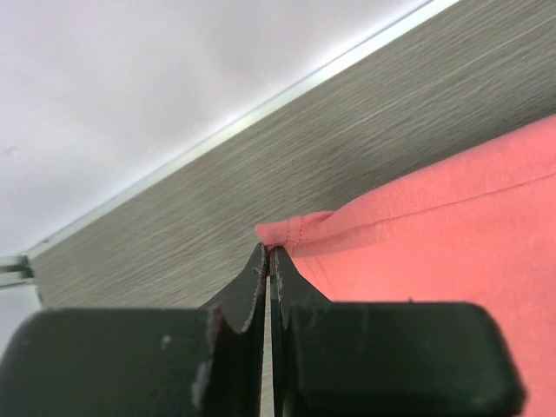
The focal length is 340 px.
1. How much further from the camera does the spot at pixel (6,238) appear to be than the spot at pixel (525,218)?
(1) 13.5 inches
(2) 4.3 inches
(3) 7.6 inches
2
2. Depth-wise, the spot at pixel (69,115) or the spot at pixel (407,279): which comes first?
(1) the spot at pixel (69,115)
(2) the spot at pixel (407,279)
1
3. Checking: how far is the spot at pixel (492,77) from my camera right now?
(1) 8.8 inches
(2) 18.3 inches
1
4. what is distance of the spot at pixel (387,288) to the camera
(1) 9.7 inches
(2) 35.7 inches
(3) 18.6 inches
(4) 68.4 inches
1
5. distance camera the spot at pixel (411,27)
(1) 5.1 inches
(2) 18.1 inches
(3) 2.7 inches
(4) 9.6 inches
4
6. Give me the direct distance from the spot at pixel (69,115) to the spot at pixel (411,27).
(1) 9.3 inches
(2) 13.9 inches
1
